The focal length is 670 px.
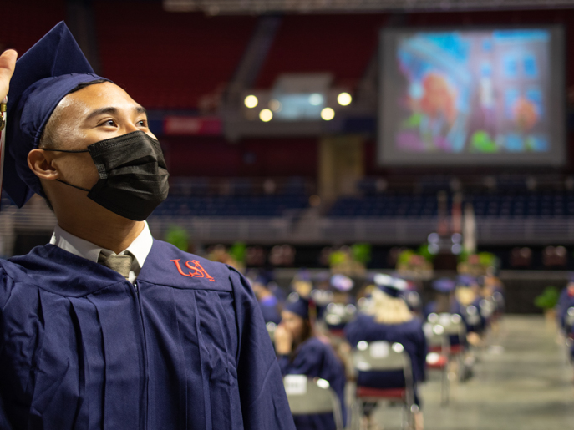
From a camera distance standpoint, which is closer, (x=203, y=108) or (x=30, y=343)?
(x=30, y=343)

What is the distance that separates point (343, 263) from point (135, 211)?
14946 mm

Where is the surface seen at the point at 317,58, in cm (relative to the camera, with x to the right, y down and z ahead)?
(109, -557, 2407)

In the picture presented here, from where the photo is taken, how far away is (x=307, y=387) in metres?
4.06

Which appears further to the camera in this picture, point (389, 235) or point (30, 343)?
point (389, 235)

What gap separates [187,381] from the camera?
1201 mm

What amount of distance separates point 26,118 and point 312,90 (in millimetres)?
21881

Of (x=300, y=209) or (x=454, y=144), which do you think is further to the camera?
(x=300, y=209)

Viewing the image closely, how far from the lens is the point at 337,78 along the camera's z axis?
23.4m

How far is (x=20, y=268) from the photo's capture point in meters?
1.23

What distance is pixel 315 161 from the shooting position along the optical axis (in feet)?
80.0

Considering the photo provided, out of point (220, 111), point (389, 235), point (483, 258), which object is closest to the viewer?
point (483, 258)

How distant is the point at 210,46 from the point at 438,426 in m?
20.9

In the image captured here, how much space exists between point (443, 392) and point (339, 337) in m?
2.15

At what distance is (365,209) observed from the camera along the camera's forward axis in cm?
2033

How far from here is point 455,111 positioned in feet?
55.9

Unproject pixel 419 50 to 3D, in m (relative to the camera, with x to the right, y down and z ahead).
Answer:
(3.46, -4.29, 17.27)

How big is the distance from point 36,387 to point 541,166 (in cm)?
1748

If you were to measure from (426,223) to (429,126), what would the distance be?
3063 mm

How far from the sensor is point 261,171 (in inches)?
975

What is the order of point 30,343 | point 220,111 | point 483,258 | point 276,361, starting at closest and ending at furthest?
1. point 30,343
2. point 276,361
3. point 483,258
4. point 220,111

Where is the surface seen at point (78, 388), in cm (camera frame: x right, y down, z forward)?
(-34, 28, 114)

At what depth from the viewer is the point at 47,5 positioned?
943cm
